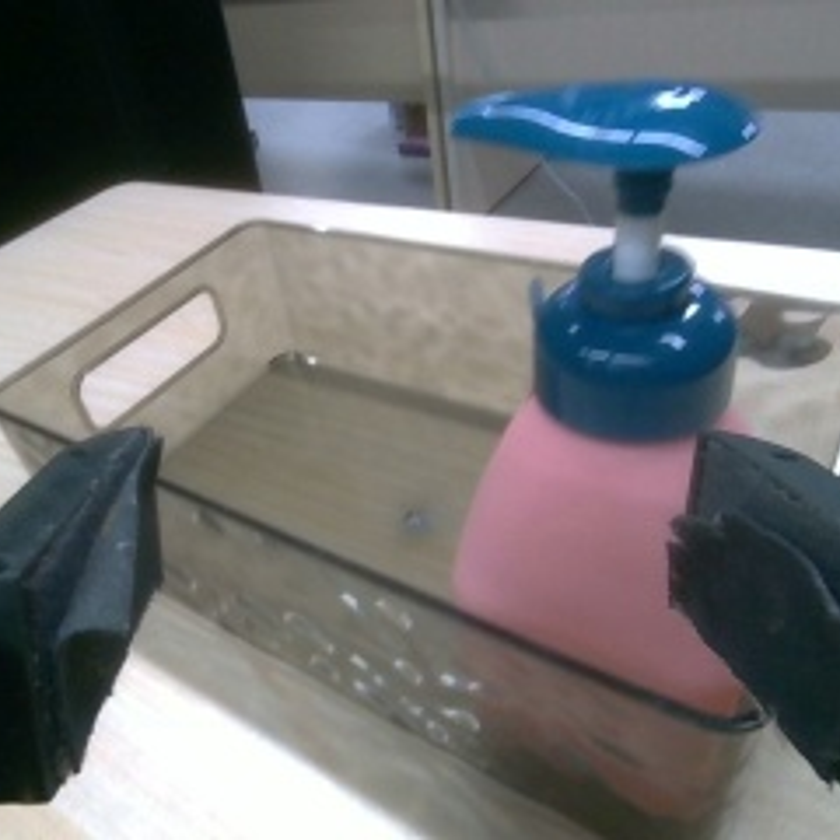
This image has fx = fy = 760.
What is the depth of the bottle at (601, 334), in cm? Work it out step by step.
Real span ≈ 11.0 cm
Opposite edges: (593, 667), (608, 86)
Span in the image = √((608 - 593)² + (667 - 86)²) = 581 px
Distance = focal length × real span / span in the image = 760 × 11.0 / 581 = 14.4 cm
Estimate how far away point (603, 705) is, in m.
0.153
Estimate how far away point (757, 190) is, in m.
1.790
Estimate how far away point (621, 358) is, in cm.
13.5
